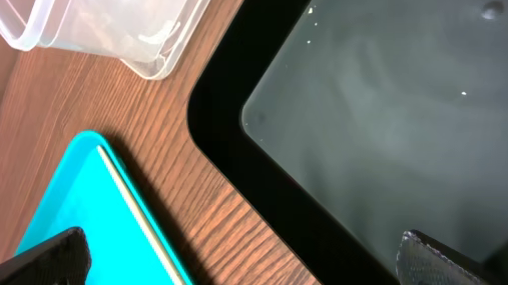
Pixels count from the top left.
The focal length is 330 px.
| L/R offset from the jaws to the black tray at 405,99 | 8 cm right. |
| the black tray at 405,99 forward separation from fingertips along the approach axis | 8 cm. |
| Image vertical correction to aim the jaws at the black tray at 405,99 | Up. |
